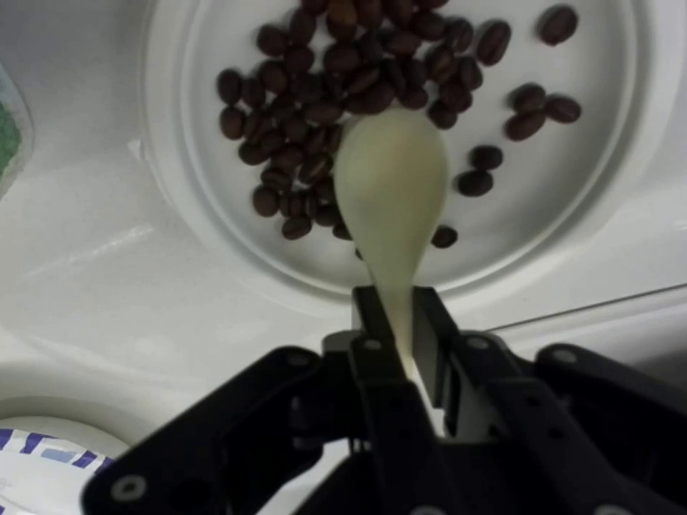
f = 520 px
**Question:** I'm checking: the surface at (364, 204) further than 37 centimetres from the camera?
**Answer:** no

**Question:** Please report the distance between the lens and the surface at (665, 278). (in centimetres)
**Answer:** ~20.3 centimetres

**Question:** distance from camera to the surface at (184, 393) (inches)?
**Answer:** ~9.6 inches

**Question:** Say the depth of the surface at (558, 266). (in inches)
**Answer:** ~7.8 inches

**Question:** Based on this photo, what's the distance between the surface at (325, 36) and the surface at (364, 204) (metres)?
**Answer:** ~0.053 metres

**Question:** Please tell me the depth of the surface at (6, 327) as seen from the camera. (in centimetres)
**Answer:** ~21.7 centimetres

